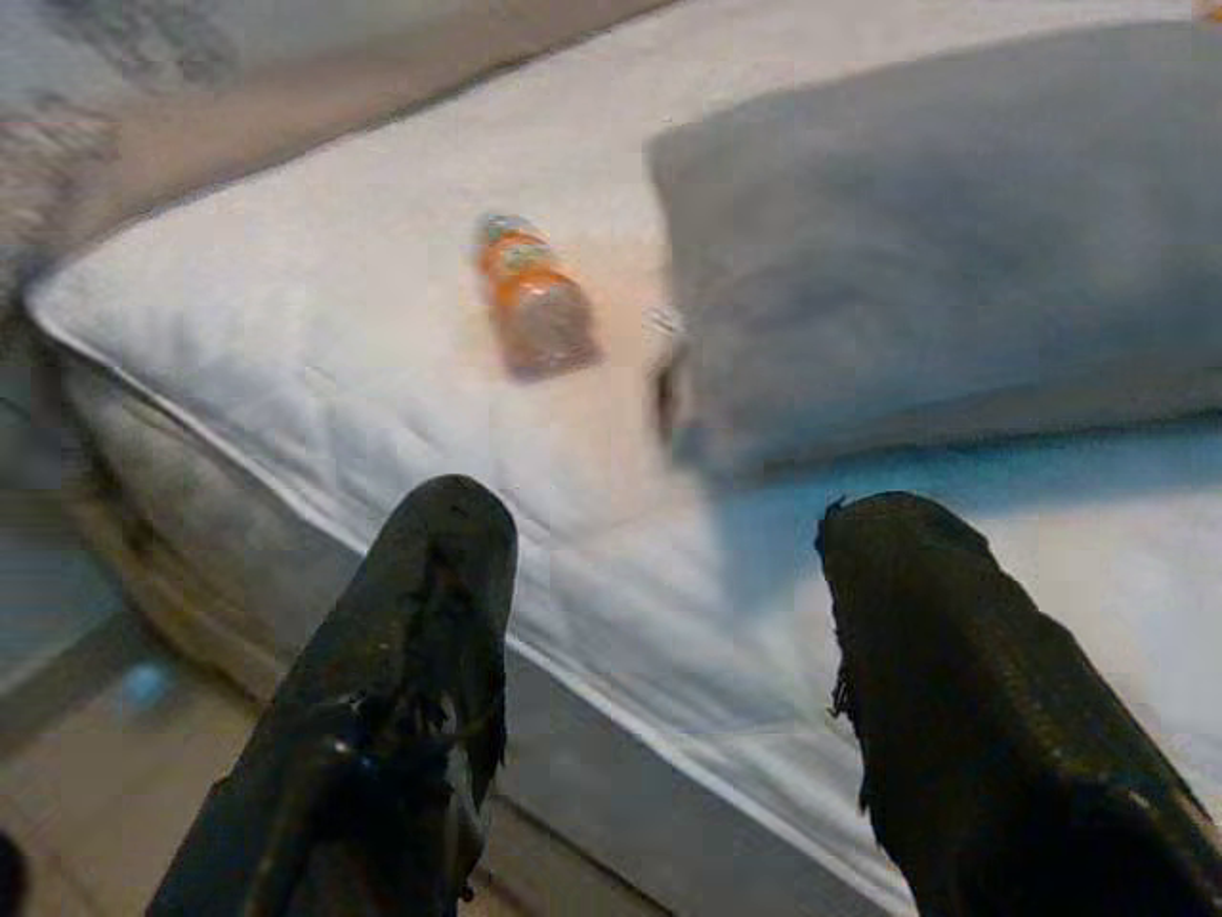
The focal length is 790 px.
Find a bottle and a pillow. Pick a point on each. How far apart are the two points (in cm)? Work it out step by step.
Bottle: at (529, 306), depth ≈ 44.4 cm
Pillow: at (953, 228), depth ≈ 29.1 cm
Offset across the image ≈ 17.3 cm
Depth offset = 44.4 − 29.1 = 15.3 cm
Total distance = √(offset across the image² + depth offset²) = √(17.3² + 15.3²) = 23.1 cm
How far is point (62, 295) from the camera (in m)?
0.594
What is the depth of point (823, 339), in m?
0.294
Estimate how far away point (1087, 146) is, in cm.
29.8
